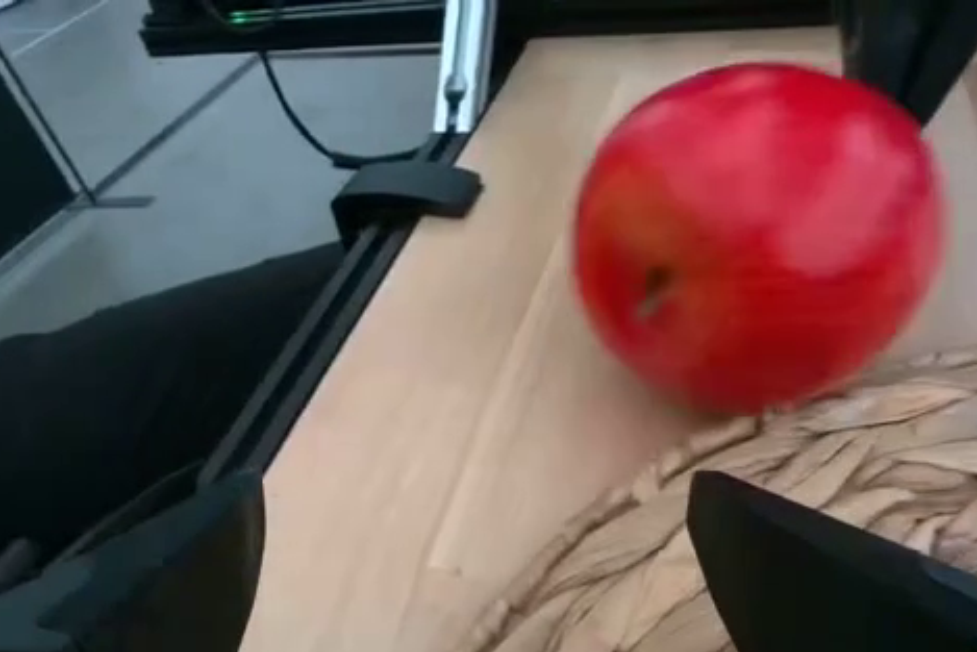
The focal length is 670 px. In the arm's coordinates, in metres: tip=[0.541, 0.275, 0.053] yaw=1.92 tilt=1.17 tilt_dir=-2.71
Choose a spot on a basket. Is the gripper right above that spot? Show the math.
Basket: at (940, 457)
Going straight down, the gripper lands at: (518, 621)
Gap right in the picture ~ 0.098 m
Gap up in the picture ~ 0.029 m
Picture right, in the arm's axes = (cos(yaw), sin(yaw)) = (cos(1.92), sin(1.92)) = (-0.342, 0.940)
Picture up, in the arm's axes = (-sin(yaw), cos(yaw)) = (-0.940, -0.342)
Move = gap right * picture right + gap up * picture up = 0.098 * (-0.342, 0.940) + 0.029 * (-0.940, -0.342) = (-0.061, 0.082) m
New position = tip + move = (0.541, 0.275) + (-0.061, 0.082) = (0.480, 0.357) m
Length of the move = sqrt((-0.061)**2 + 0.082**2) = 0.102 m
Lined up (within 0.02 m)? 0.102 >= 0.02, so no
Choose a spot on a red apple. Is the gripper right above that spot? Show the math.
Red apple: at (759, 205)
Going straight down, the gripper lands at: (518, 621)
Gap right in the picture ~ 0.060 m
Gap up in the picture ~ 0.056 m
Picture right, in the arm's axes = (cos(yaw), sin(yaw)) = (cos(1.92), sin(1.92)) = (-0.342, 0.940)
Picture up, in the arm's axes = (-sin(yaw), cos(yaw)) = (-0.940, -0.342)
Move = gap right * picture right + gap up * picture up = 0.060 * (-0.342, 0.940) + 0.056 * (-0.940, -0.342) = (-0.073, 0.037) m
New position = tip + move = (0.541, 0.275) + (-0.073, 0.037) = (0.468, 0.312) m
Length of the move = sqrt((-0.073)**2 + 0.037**2) = 0.082 m
Lined up (within 0.02 m)? 0.082 >= 0.02, so no
